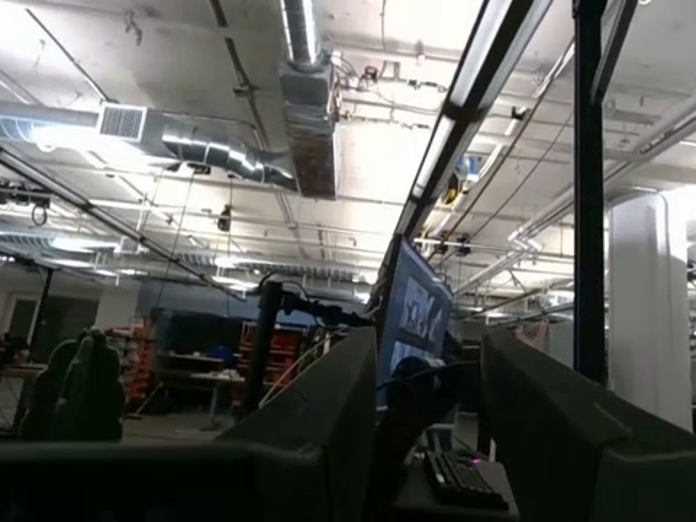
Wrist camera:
Report the depth value at point (667,200). Answer: 359 centimetres
Report the depth value at point (471,116). Answer: 220 centimetres
Report the depth value at point (648,235). Answer: 355 centimetres
Report the depth value at point (654,142). Answer: 287 centimetres
Report the depth value at point (492,464). Answer: 131 centimetres
